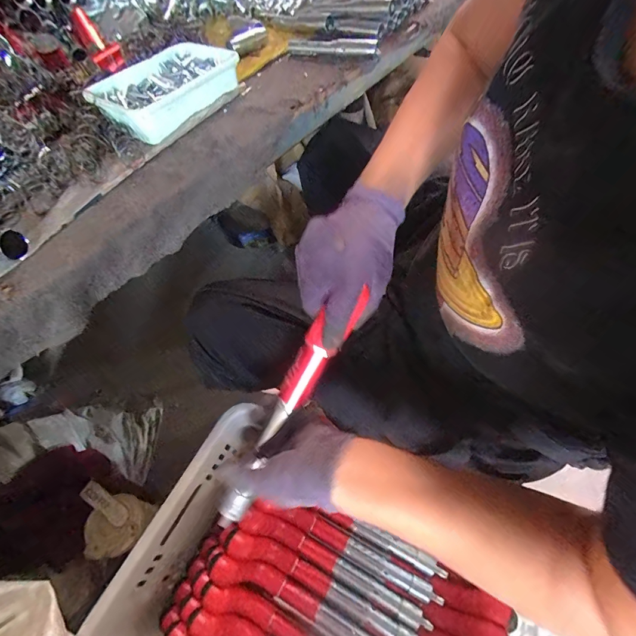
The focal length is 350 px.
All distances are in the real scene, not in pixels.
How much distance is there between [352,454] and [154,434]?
676 mm

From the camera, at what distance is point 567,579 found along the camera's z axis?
0.687 ft

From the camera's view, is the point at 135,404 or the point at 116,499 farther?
the point at 135,404

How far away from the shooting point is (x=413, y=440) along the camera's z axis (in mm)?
374

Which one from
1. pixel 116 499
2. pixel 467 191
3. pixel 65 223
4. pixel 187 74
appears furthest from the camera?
pixel 116 499

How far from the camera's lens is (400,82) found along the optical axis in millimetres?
1122

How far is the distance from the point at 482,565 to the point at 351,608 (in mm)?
401

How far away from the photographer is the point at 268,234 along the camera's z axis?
104.2 cm

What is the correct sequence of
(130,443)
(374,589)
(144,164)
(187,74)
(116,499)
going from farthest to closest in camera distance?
(130,443)
(116,499)
(374,589)
(187,74)
(144,164)

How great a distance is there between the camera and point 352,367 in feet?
1.344

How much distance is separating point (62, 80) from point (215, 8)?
13.36 inches

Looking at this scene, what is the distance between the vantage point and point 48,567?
606mm

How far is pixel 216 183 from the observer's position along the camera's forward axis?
41.6 centimetres

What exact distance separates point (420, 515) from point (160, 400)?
73.6 cm

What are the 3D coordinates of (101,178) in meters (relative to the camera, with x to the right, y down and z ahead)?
(-0.244, -0.158, 0.390)

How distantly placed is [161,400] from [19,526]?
0.318 meters

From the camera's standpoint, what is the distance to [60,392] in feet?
3.084

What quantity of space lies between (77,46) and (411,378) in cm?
73.7

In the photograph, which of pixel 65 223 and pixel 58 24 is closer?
pixel 65 223

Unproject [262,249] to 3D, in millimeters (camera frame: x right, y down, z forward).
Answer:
(-177, -219, 1097)

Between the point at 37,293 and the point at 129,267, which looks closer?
the point at 37,293

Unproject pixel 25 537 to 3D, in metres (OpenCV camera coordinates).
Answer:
(-0.519, 0.389, 0.614)

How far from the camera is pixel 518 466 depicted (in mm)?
369
